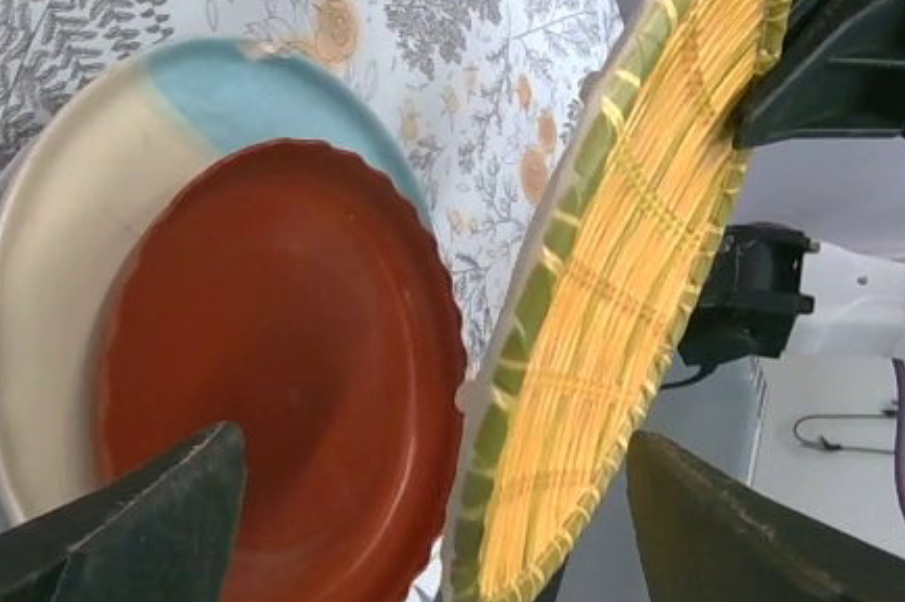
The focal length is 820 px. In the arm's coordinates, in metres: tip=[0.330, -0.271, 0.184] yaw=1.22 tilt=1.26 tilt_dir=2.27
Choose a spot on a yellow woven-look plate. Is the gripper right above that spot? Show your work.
Yellow woven-look plate: pixel (612, 269)
Going straight down, the gripper lands at: (96, 436)
Error right in the image ≈ 0.079 m
Error up in the image ≈ 0.044 m
Image right, in the arm's axes = (cos(yaw), sin(yaw)) = (cos(1.22), sin(1.22)) = (0.344, 0.939)
Image up, in the arm's axes = (-sin(yaw), cos(yaw)) = (-0.939, 0.344)
Move = error right × image right + error up × image up = 0.079 × (0.344, 0.939) + 0.044 × (-0.939, 0.344) = (-0.014, 0.089) m
Target = tip + move = (0.330, -0.271) + (-0.014, 0.089) = (0.316, -0.182) m
Length of the move = √((-0.014)² + 0.089²) = 0.090 m
Lined up (within 0.02 m)? 0.090 ≥ 0.02, so no
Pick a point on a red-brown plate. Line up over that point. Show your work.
Red-brown plate: pixel (282, 307)
Going straight down, the gripper lands at: (96, 436)
Error right in the image ≈ 0.079 m
Error up in the image ≈ 0.043 m
Image right, in the arm's axes = (cos(yaw), sin(yaw)) = (cos(1.22), sin(1.22)) = (0.344, 0.939)
Image up, in the arm's axes = (-sin(yaw), cos(yaw)) = (-0.939, 0.344)
Move = error right × image right + error up × image up = 0.079 × (0.344, 0.939) + 0.043 × (-0.939, 0.344) = (-0.013, 0.089) m
Target = tip + move = (0.330, -0.271) + (-0.013, 0.089) = (0.317, -0.182) m
Length of the move = √((-0.013)² + 0.089²) = 0.090 m
Already lined up (within 0.02 m)? 0.090 ≥ 0.02, so no
